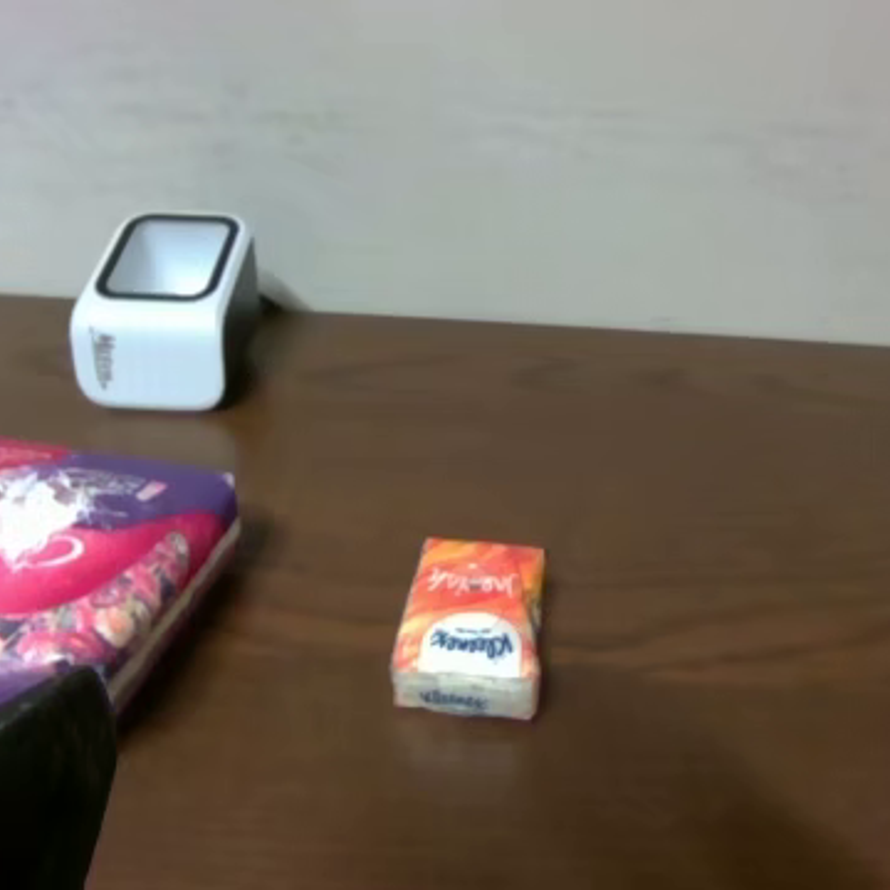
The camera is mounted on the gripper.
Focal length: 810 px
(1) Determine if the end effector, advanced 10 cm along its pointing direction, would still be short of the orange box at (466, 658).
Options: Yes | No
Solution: Yes
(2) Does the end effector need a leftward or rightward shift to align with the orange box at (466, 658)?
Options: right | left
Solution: left
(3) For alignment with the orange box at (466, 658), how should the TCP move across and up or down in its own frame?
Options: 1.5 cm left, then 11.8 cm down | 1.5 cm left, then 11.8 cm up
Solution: 1.5 cm left, then 11.8 cm down
